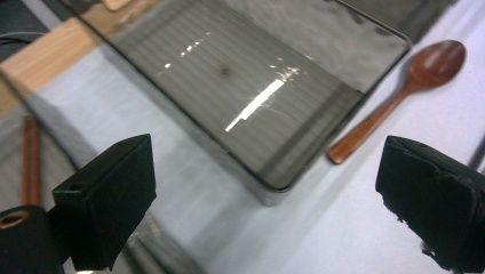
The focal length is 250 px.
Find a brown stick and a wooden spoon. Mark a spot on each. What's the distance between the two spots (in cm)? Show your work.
Brown stick: at (29, 159), depth: about 23.2 cm
Wooden spoon: at (399, 97), depth: about 23.7 cm
Difference across the image: about 35.7 cm
Depth difference = 23.7 - 23.2 = 0.5 cm
Total distance = sqrt(difference across the image^2 + depth difference^2) = sqrt(35.7^2 + 0.5^2) = 35.7 cm
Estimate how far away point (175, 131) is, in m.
0.242
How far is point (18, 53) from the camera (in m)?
0.313
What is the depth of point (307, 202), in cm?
21.2
